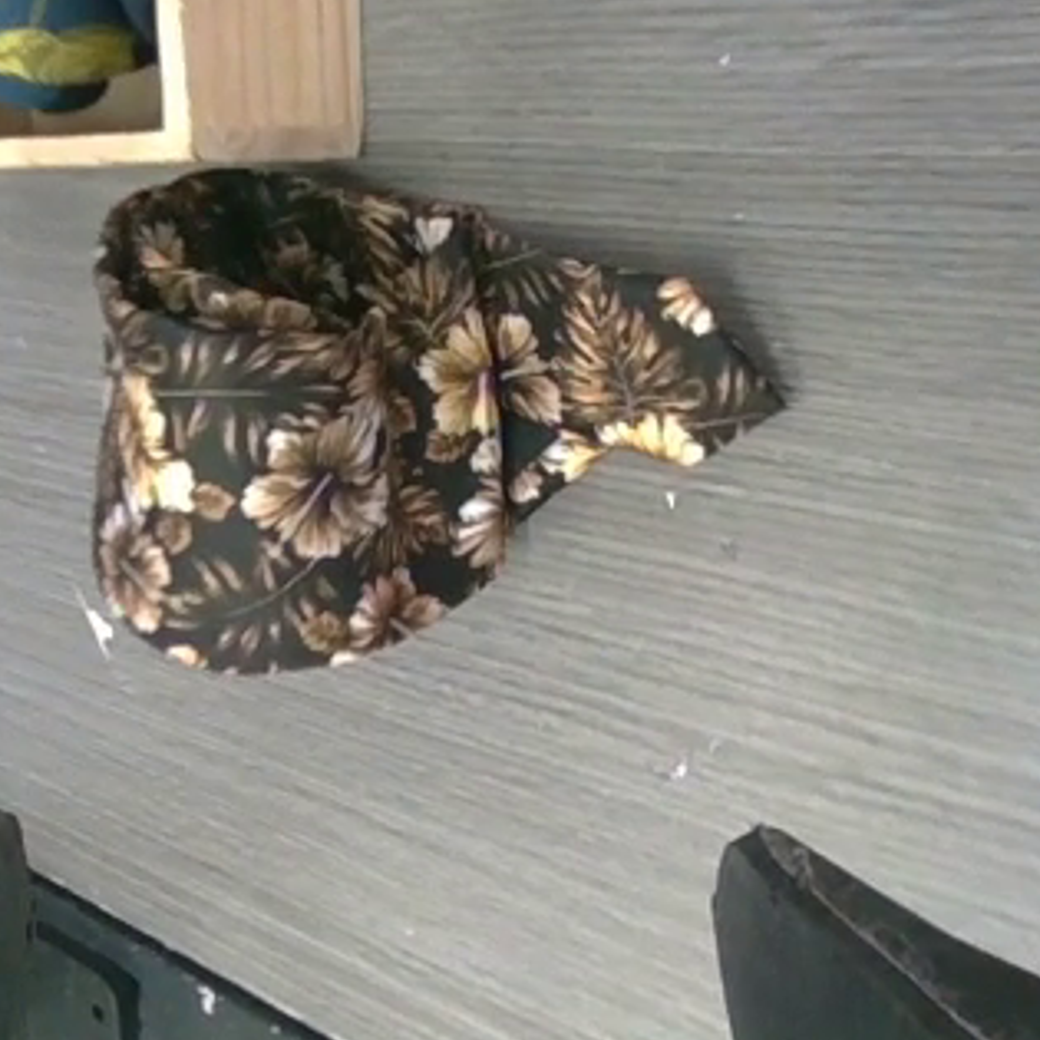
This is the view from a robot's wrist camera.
Need to know how long the fabric at 381,374 is before moving on.
roughly 11.4 cm
How wide should I open the fingers to get around the fabric at 381,374?
roughly 8.2 cm
Tell me the distance from the viewpoint to the fabric at 381,374.
roughly 25.9 cm
